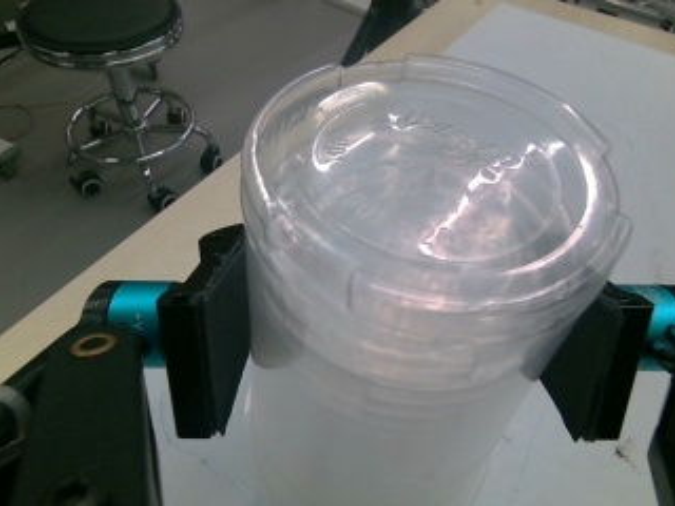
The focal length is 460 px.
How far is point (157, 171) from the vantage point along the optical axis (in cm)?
125.2

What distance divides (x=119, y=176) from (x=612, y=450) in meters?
1.301

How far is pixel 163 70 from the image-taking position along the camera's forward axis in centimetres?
158.7

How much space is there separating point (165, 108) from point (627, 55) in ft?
3.942

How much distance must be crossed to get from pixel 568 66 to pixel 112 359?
0.538m

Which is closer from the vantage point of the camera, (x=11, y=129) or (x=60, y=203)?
(x=60, y=203)

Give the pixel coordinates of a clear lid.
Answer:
[433,178]

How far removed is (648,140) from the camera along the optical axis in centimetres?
40.0

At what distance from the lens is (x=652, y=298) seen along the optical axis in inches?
3.24

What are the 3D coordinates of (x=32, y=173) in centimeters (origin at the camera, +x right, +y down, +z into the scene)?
(-82.4, -21.4, 123.7)

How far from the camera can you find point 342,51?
68.94 inches

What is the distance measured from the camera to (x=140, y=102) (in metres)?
1.274

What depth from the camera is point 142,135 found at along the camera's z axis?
116.2cm

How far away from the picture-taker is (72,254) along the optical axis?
108.3 centimetres

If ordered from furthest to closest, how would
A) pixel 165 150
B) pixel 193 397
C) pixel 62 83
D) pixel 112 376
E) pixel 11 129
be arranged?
pixel 62 83 > pixel 11 129 > pixel 165 150 > pixel 193 397 > pixel 112 376

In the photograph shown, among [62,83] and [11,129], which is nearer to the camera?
[11,129]

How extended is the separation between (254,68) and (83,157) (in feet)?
2.429

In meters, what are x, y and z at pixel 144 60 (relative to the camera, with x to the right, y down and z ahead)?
(-0.389, -0.389, 0.921)
